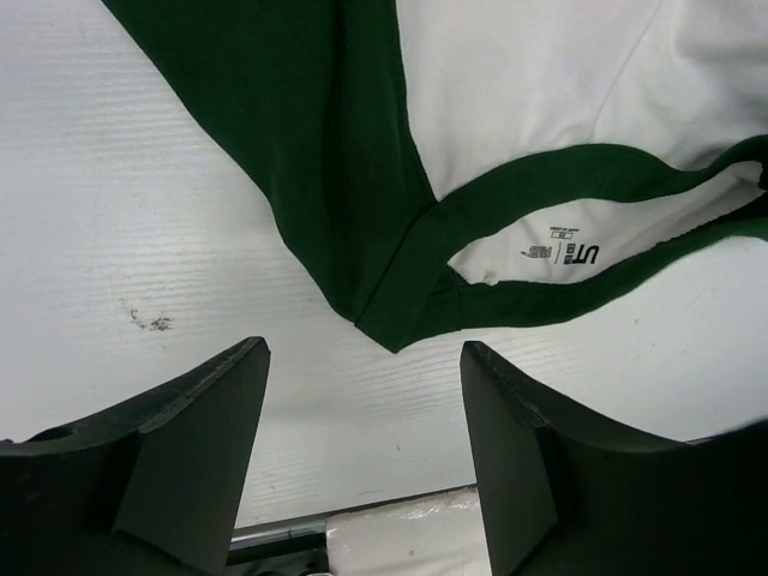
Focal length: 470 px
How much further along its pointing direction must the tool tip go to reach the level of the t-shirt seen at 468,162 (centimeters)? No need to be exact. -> 9 cm
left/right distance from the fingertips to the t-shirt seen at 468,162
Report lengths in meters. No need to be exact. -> right by 0.04 m
